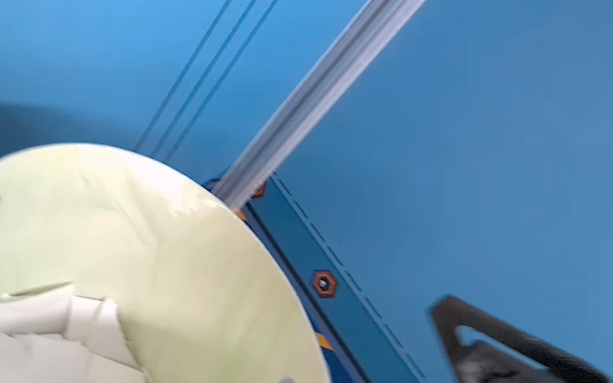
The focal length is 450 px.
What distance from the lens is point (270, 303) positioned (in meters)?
0.363

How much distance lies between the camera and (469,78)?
654 millimetres

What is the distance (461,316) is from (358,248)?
0.486 m

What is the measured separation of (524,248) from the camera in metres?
0.644

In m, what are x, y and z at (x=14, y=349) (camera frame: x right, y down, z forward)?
(-0.263, 0.136, 0.362)

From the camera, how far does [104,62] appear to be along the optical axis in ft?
1.355

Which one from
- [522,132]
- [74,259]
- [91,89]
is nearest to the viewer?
[74,259]

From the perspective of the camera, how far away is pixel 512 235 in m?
0.648

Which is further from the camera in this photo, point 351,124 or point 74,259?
point 351,124

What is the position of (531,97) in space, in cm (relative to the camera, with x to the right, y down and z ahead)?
(25.4, -10.7, 62.6)

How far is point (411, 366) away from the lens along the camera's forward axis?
0.723 metres

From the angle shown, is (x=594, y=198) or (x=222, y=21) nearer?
(x=222, y=21)

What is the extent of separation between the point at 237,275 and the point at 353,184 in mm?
394

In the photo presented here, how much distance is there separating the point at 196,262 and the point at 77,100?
0.675ft

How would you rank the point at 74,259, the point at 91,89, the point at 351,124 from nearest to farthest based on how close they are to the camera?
the point at 74,259, the point at 91,89, the point at 351,124

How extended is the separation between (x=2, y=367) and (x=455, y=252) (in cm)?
56.4

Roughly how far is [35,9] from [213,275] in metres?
0.254

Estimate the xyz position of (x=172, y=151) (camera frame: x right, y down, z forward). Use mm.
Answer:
(-198, -55, 633)

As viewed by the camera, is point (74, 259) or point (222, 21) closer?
point (74, 259)

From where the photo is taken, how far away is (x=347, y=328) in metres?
0.765

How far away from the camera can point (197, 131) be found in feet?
2.100

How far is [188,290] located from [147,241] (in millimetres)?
55

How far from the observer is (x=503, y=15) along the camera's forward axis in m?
0.631
